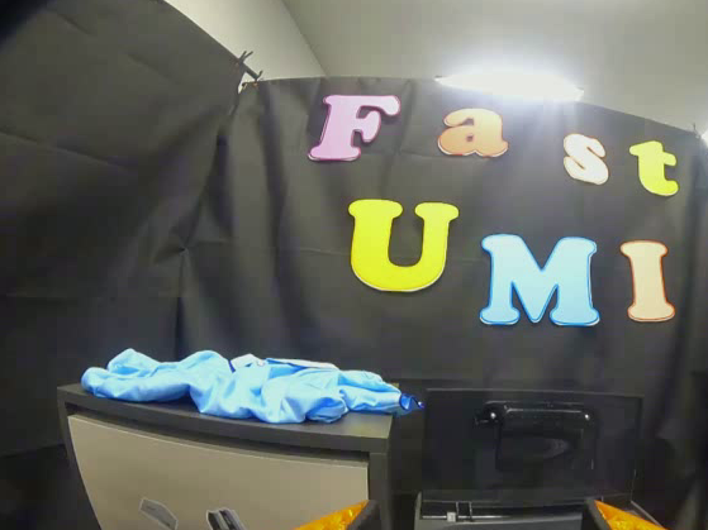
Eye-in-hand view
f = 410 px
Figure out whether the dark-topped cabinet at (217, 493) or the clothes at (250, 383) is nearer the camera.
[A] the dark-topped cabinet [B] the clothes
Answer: A
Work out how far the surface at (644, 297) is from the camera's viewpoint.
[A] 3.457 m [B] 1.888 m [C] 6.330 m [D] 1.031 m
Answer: D
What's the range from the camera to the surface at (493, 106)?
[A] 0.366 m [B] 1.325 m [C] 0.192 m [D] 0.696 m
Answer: B
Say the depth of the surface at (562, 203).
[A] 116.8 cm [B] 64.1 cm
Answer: A
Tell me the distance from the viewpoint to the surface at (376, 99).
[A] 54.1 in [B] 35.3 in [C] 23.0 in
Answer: A
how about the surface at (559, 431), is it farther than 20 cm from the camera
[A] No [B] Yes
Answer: B
